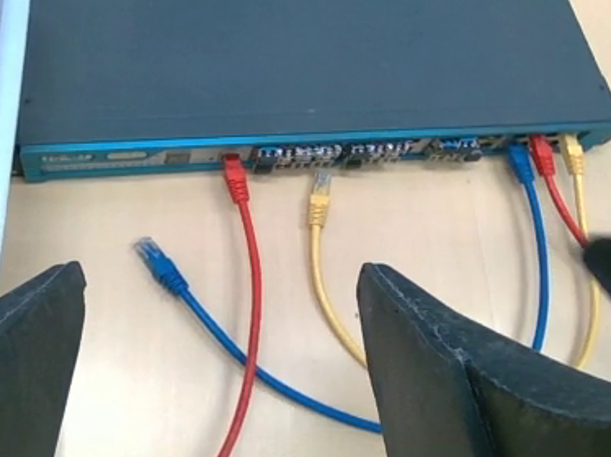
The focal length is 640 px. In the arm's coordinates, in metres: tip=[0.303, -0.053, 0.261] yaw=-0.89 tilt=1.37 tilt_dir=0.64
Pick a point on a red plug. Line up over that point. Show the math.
Red plug: pixel (236, 178)
Going straight down, the gripper lands at: (151, 429)
Error right in the image ≈ 0.044 m
Error up in the image ≈ 0.154 m
Image right, in the arm's axes = (cos(yaw), sin(yaw)) = (cos(-0.89), sin(-0.89)) = (0.629, -0.777)
Image up, in the arm's axes = (-sin(yaw), cos(yaw)) = (0.777, 0.629)
Move = error right × image right + error up × image up = 0.044 × (0.629, -0.777) + 0.154 × (0.777, 0.629) = (0.147, 0.063) m
Target = tip + move = (0.303, -0.053) + (0.147, 0.063) = (0.450, 0.010) m
Distance to move = √(0.147² + 0.063²) = 0.160 m
Already lined up (within 0.02 m)? 0.160 ≥ 0.02, so no
